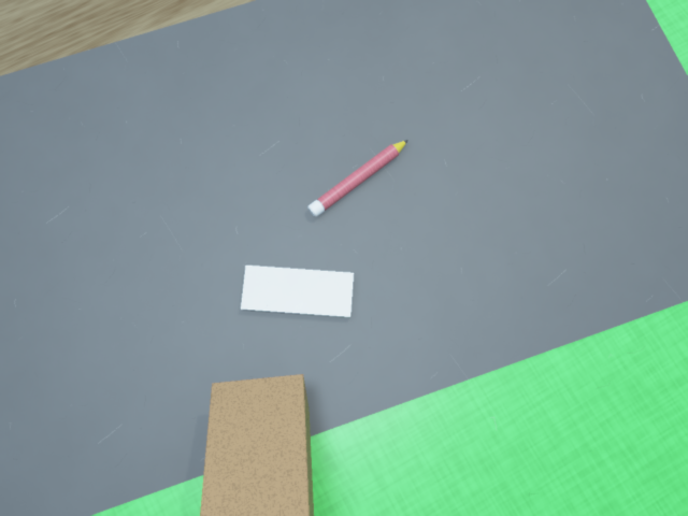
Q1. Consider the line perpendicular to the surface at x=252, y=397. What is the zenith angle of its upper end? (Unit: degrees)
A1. 32 deg

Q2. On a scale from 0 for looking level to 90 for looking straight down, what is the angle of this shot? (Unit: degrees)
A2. 75 deg

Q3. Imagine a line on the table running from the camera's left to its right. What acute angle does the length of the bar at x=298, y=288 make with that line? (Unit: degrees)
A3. 4 deg

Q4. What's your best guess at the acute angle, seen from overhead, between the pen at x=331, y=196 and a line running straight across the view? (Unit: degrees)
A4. 39 deg

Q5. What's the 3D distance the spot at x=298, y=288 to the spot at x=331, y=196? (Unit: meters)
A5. 0.073 meters

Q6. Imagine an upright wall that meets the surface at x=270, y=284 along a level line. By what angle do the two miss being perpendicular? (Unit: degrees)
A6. 0 deg

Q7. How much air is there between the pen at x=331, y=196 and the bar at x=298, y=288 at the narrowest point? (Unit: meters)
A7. 0.041 meters

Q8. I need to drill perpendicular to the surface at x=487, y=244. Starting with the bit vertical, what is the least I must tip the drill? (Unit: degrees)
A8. 0 deg

